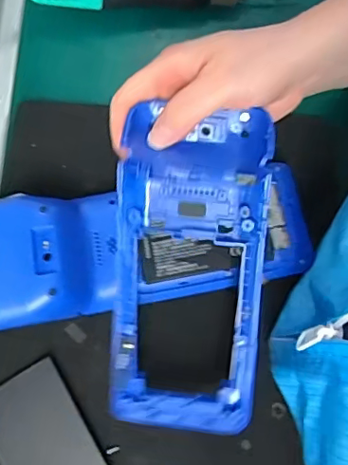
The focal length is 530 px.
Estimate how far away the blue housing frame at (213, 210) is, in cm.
30.9
